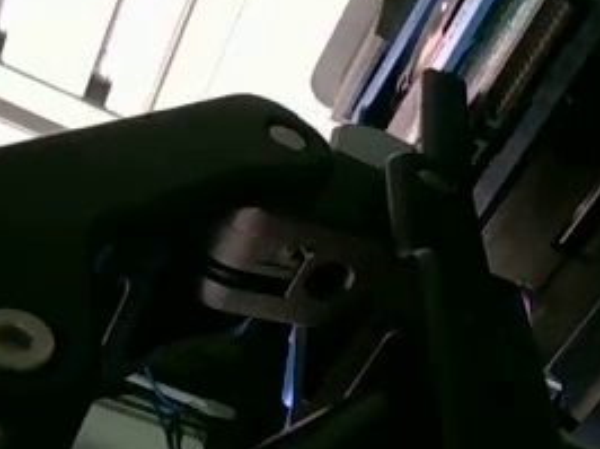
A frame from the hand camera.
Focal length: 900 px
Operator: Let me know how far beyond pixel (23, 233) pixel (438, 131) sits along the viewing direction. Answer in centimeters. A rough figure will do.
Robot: 4 centimetres.
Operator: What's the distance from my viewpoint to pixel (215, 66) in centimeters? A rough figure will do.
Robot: 34 centimetres.
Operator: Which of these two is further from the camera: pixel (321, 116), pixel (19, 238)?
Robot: Pixel (321, 116).
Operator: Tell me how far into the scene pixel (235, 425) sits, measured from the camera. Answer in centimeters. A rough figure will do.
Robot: 121 centimetres.
